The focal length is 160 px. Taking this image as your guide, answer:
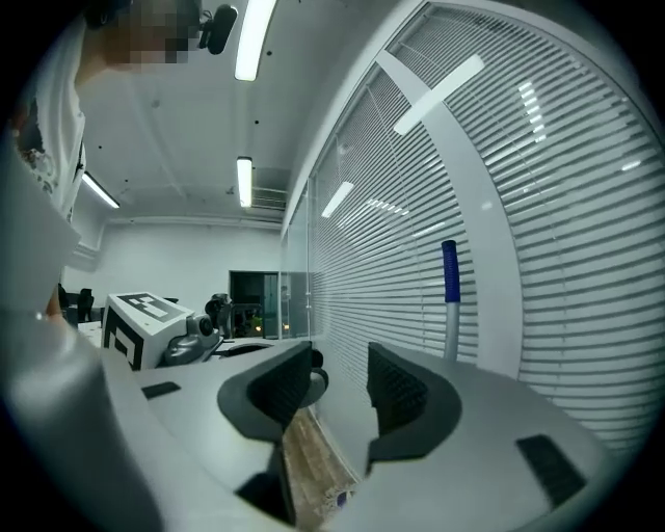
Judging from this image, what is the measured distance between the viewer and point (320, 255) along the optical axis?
3.611ft

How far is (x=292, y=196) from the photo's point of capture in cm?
237.6

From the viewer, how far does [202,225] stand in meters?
3.019

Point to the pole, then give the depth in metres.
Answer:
(450, 301), 0.247 metres

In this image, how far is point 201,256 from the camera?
9.721ft

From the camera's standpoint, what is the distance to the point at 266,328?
146.16 inches

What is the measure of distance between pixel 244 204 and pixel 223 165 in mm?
959

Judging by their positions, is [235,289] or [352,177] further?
[235,289]

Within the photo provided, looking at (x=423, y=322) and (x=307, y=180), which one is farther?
(x=307, y=180)

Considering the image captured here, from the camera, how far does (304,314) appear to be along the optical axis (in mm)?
1414

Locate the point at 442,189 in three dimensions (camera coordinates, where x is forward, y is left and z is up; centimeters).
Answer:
(32.3, -26.1, 18.9)

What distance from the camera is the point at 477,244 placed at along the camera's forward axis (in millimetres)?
255

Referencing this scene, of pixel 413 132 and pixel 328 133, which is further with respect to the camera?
pixel 328 133

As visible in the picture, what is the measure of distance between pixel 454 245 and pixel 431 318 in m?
0.190

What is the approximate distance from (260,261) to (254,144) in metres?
2.547

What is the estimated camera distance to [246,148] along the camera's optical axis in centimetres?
213.2

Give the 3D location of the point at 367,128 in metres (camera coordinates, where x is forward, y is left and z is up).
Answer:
(0.611, -0.149, 0.670)

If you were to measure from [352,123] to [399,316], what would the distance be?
41.56 inches
